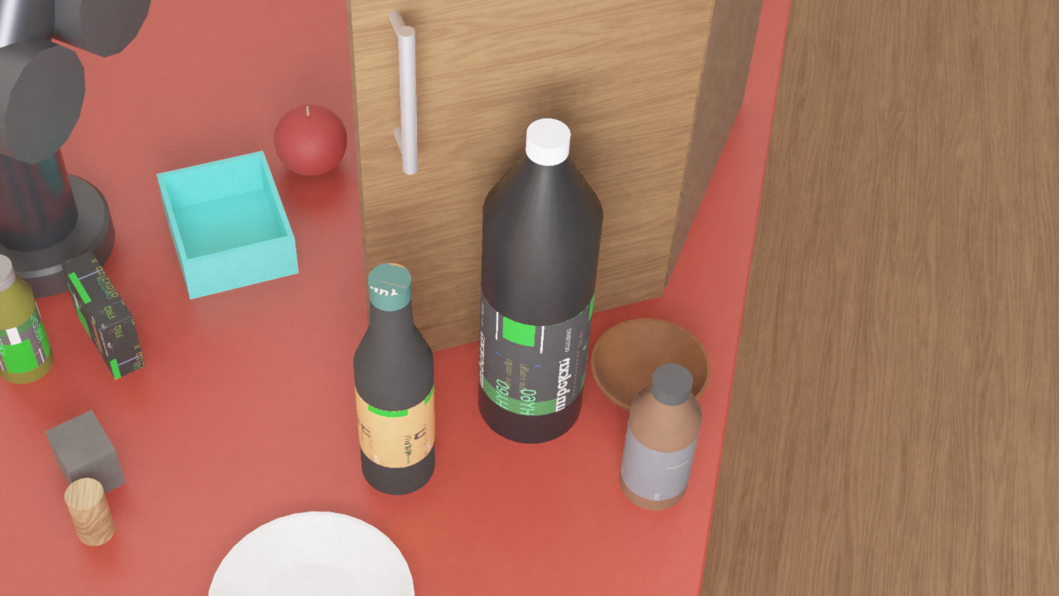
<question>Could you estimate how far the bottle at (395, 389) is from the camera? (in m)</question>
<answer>1.08 meters</answer>
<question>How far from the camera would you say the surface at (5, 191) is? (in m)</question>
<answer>1.24 meters</answer>
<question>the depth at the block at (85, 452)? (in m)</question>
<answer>1.15 meters</answer>
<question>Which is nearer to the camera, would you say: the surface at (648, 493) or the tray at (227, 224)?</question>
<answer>the surface at (648, 493)</answer>
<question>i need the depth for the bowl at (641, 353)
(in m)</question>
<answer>1.29 meters</answer>
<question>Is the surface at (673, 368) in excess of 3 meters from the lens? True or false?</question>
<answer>false</answer>
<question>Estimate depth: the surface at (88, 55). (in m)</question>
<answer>1.51 meters</answer>
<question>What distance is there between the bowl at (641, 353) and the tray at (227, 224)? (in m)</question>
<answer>0.40 meters</answer>
